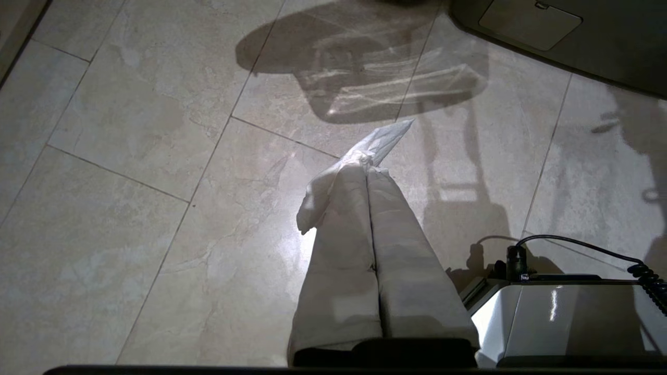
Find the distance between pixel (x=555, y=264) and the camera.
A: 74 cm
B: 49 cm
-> A: 74 cm
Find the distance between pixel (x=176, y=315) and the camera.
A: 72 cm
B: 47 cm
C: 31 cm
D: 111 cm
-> A: 72 cm
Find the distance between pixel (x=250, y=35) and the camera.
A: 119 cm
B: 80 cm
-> B: 80 cm
